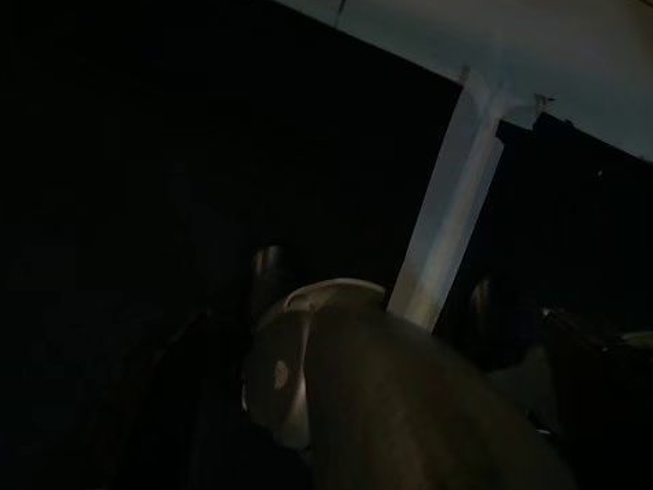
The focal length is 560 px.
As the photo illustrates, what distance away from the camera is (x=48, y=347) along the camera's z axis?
1.990 feet

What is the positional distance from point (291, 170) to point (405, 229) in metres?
0.15

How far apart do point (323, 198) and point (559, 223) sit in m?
0.31

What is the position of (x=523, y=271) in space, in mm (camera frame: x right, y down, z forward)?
(252, 33, 708)

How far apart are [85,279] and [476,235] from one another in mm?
455

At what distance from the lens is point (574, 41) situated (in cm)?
69.1

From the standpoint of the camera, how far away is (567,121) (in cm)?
69.9

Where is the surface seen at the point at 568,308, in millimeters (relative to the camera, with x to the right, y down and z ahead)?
(318, 83, 724)

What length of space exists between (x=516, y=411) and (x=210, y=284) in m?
0.55

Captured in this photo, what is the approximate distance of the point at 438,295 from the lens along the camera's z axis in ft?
2.27

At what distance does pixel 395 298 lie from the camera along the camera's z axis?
682 millimetres

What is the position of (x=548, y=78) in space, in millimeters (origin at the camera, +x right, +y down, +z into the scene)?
(273, -204, 689)

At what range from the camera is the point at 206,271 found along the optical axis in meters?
0.63

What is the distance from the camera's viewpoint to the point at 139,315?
61.9 centimetres

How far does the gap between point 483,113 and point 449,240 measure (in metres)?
0.16

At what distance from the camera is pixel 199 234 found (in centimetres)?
62.4

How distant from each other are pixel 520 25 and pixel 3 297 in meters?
0.66

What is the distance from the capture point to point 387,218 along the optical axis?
66.6 cm
